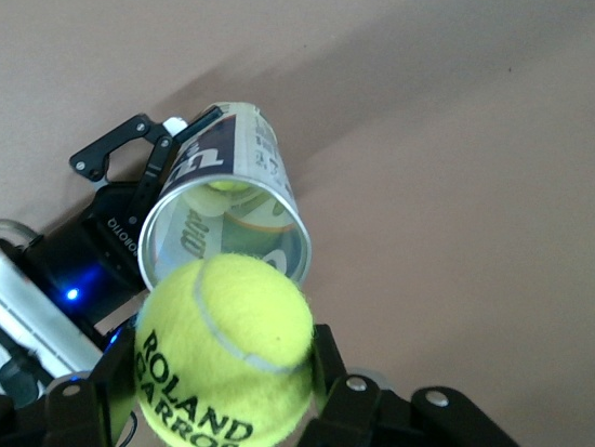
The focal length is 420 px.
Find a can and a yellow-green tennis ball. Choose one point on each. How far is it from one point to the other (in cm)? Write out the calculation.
Can: at (226, 200), depth ≈ 25.2 cm
Yellow-green tennis ball: at (224, 341), depth ≈ 12.7 cm
Gap in the image plane ≈ 4.0 cm
Depth gap = 25.2 − 12.7 = 12.5 cm
Distance = √(gap in the image plane² + depth gap²) = √(4.0² + 12.5²) = 13.1 cm
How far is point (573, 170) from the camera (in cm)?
39.8
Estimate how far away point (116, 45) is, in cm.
34.4
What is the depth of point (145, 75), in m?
0.354
